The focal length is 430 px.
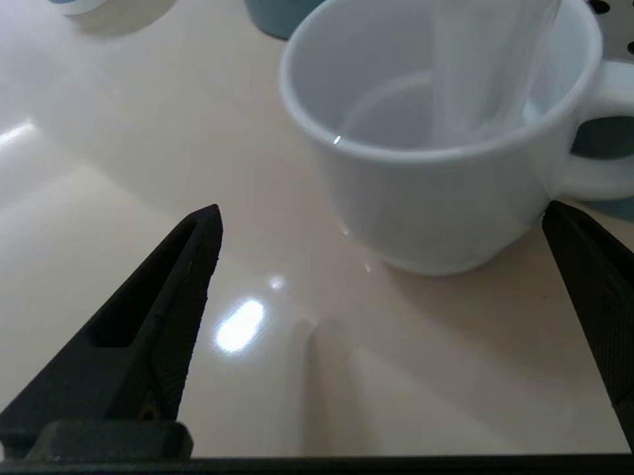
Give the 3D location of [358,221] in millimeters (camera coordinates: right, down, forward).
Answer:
(14, -6, 145)

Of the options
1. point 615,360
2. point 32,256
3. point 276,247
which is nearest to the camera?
point 615,360

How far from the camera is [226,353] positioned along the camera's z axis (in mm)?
174

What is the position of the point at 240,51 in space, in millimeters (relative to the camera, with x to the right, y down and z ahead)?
(-50, -123, 288)

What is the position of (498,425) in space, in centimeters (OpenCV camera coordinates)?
(5.8, 6.0, 13.2)

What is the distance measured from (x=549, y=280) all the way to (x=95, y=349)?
0.143 metres

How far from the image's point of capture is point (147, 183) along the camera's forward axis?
242 millimetres

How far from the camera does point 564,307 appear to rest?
0.474ft

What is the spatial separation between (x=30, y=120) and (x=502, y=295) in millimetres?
325

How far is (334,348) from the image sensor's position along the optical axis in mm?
162

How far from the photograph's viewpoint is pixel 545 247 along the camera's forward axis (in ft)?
0.516

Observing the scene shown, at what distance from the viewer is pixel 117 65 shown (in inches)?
12.64

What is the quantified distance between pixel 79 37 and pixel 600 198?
1.292 feet

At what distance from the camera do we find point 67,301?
213mm

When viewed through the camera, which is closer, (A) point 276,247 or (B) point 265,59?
(A) point 276,247

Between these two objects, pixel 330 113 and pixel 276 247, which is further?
pixel 276 247

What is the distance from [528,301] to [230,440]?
118 millimetres

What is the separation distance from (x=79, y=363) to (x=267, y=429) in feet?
0.313

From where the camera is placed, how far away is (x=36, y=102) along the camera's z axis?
32.3 centimetres

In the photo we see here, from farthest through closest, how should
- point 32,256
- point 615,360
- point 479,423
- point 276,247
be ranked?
point 32,256 → point 276,247 → point 479,423 → point 615,360

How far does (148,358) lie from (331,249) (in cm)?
11.4

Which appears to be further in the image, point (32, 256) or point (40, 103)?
point (40, 103)

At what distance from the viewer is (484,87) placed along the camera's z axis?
12.0cm
